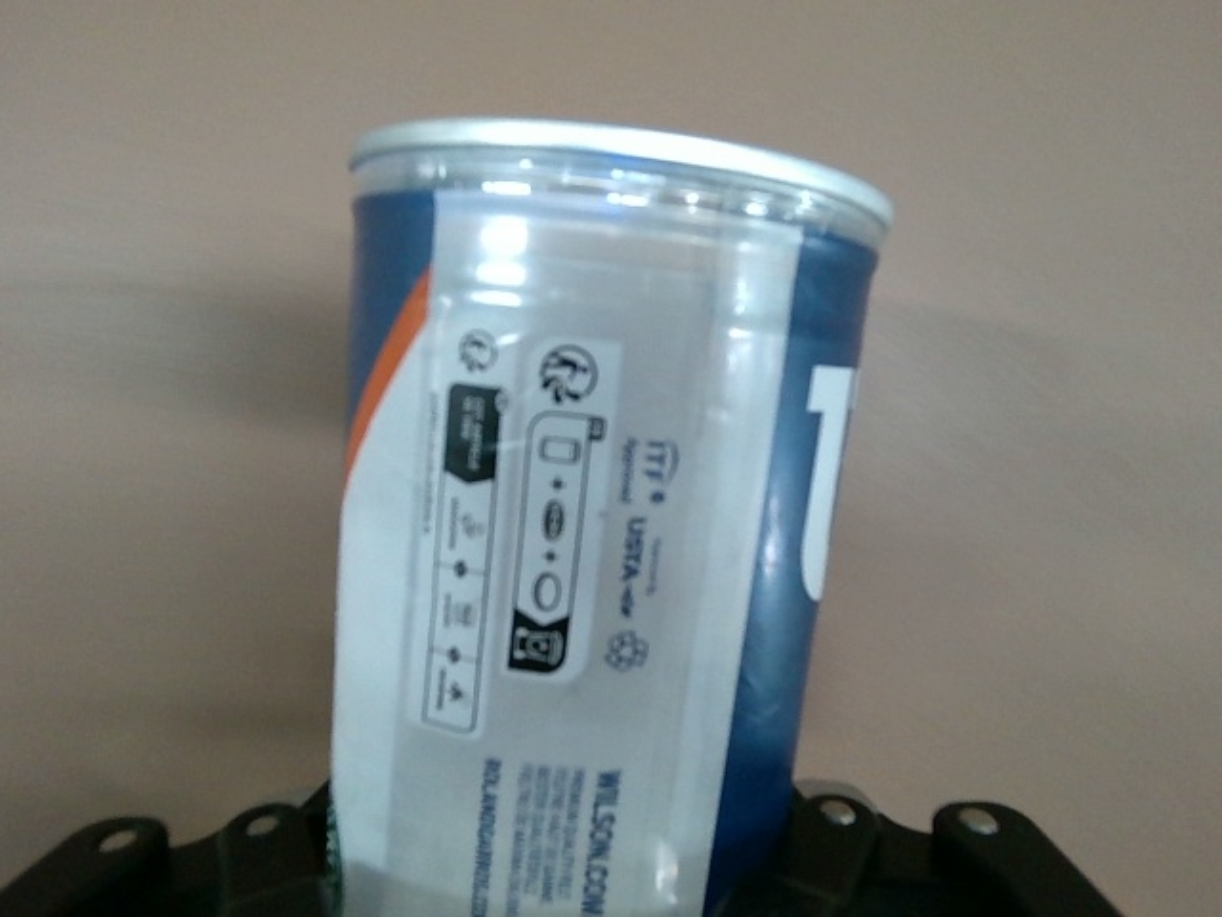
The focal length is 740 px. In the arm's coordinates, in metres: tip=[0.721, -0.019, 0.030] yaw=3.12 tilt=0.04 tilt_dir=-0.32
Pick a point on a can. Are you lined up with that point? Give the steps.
Can: pixel (608, 319)
Spot straight below the gripper: (579, 672)
Error right in the picture ~ 0.013 m
Error up in the picture ~ 0.083 m
Picture right, in the arm's axes = (cos(yaw), sin(yaw)) = (cos(3.12), sin(3.12)) = (-1.000, 0.022)
Picture up, in the arm's axes = (-sin(yaw), cos(yaw)) = (-0.022, -1.000)
Move = error right * picture right + error up * picture up = 0.013 * (-1.000, 0.022) + 0.083 * (-0.022, -1.000) = (-0.015, -0.083) m
Goal = tip + move = (0.721, -0.019) + (-0.015, -0.083) = (0.706, -0.102) m
Length of the move = sqrt((-0.015)**2 + (-0.083)**2) = 0.084 m
Lined up (within 0.02 m)? 0.084 >= 0.02, so no
